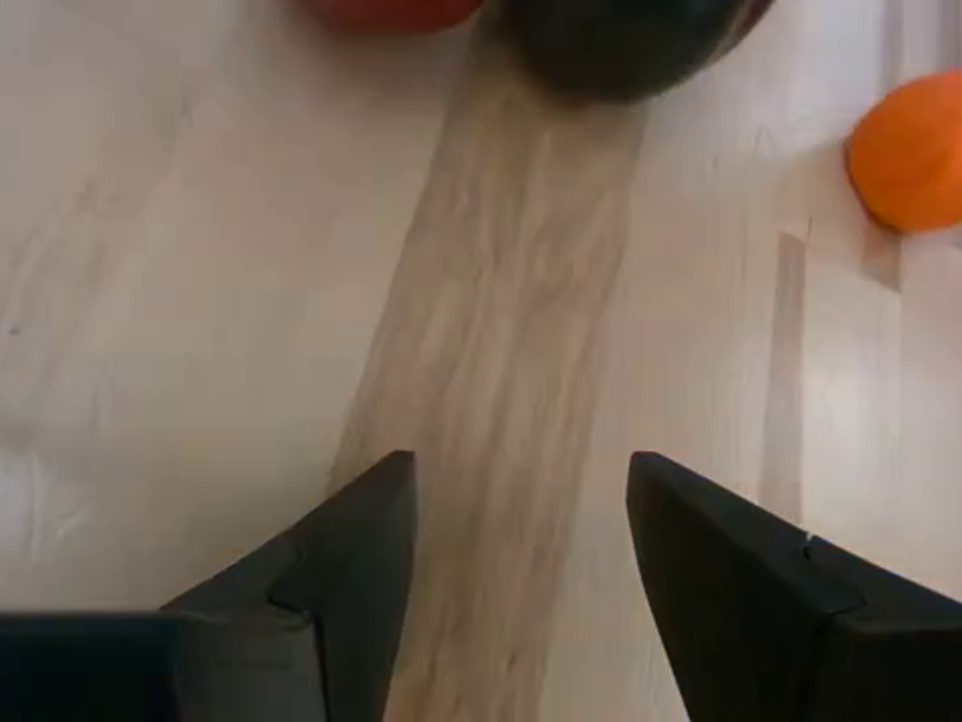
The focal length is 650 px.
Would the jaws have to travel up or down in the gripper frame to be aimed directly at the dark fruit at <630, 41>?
Up
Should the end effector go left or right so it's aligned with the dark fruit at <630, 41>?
Right
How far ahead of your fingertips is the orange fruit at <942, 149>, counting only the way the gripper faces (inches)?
3 inches
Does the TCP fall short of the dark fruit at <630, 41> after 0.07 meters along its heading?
No
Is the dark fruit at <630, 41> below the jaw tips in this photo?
No
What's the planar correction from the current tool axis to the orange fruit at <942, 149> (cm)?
Right: 11 centimeters; up: 5 centimeters
